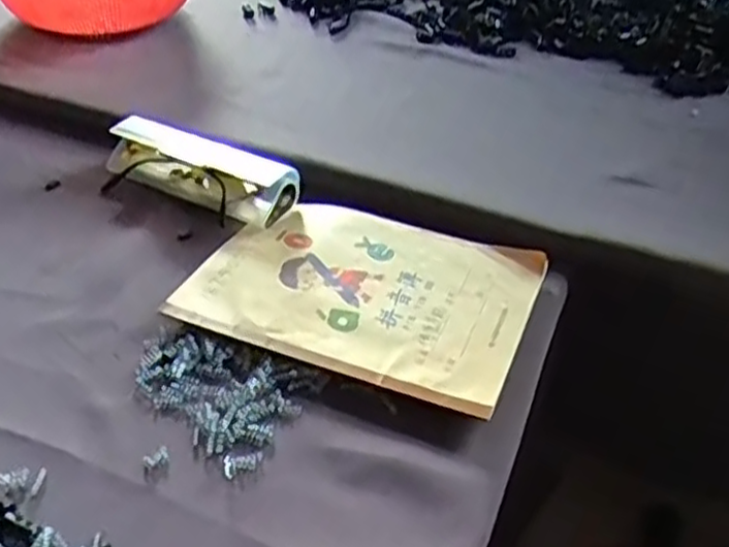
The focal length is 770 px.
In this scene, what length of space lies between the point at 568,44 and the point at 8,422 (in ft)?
1.969

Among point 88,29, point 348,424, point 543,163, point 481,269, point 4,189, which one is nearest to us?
point 348,424

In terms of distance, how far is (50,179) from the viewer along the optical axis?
59.8cm

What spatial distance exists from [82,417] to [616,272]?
347mm

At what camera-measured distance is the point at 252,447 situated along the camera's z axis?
40.9cm

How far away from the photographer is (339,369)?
441 millimetres

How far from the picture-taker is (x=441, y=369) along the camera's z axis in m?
0.440

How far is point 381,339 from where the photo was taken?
46.0cm

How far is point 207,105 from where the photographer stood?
0.667 m

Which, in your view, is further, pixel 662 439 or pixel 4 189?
pixel 662 439

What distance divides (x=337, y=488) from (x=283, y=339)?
0.099 metres

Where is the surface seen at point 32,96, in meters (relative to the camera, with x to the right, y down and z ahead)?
(-0.289, -0.154, 0.670)

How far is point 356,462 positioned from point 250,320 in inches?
4.39

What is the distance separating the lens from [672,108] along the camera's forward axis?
688 mm

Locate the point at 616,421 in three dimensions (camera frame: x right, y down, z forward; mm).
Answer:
(222, 130, 677)

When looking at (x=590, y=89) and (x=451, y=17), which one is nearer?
(x=590, y=89)

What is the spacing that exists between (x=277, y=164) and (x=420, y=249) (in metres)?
0.120

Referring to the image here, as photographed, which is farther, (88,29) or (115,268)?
(88,29)

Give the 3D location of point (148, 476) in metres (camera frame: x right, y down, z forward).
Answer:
(-0.111, 0.104, 0.395)

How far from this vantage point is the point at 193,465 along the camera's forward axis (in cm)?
40.2

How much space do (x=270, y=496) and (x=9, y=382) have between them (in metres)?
0.171

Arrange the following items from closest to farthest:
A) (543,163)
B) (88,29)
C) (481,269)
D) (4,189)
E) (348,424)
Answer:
1. (348,424)
2. (481,269)
3. (4,189)
4. (543,163)
5. (88,29)

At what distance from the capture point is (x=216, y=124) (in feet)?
2.131
